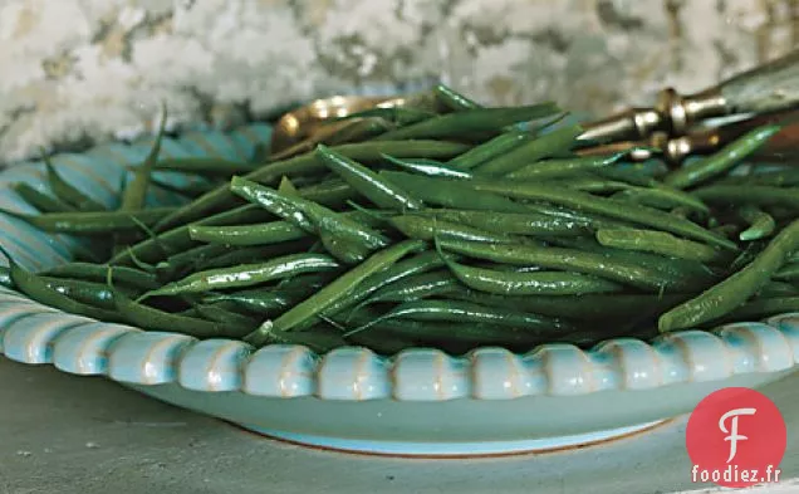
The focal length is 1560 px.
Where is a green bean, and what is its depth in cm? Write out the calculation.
Pixel: (312, 166)
Edge pixels: (158, 224), (467, 146)
Apparent size = √((467 − 158)² + (224 − 146)²) = 319 px
Physical size ≈ 11.5 cm
Distance = focal length × physical size / apparent size = 1560 × 11.5 / 319 = 56.2 cm
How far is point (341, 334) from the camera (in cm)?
49.8
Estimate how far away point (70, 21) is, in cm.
71.1
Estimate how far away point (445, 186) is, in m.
0.528
